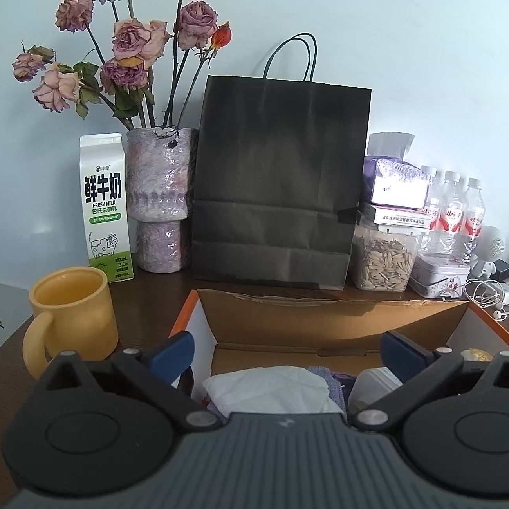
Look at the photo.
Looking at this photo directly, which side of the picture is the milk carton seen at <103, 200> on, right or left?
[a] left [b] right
[a] left
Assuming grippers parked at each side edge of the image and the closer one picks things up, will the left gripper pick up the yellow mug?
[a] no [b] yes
[b] yes
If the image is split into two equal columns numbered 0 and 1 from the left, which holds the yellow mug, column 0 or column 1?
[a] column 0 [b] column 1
[a] column 0
